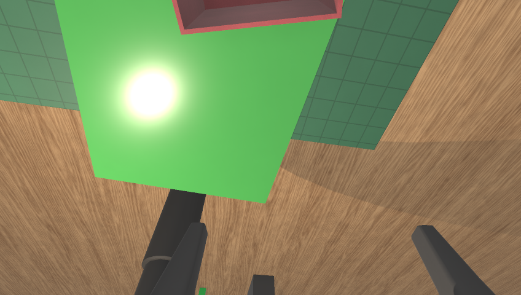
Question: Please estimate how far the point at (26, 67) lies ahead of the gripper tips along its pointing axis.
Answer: Around 17.7 centimetres to go.

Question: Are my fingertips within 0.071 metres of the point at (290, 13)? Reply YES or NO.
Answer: NO.

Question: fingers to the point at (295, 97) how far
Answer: Approximately 18.7 centimetres.

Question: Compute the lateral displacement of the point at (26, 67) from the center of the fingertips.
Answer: Approximately 27.2 centimetres left.

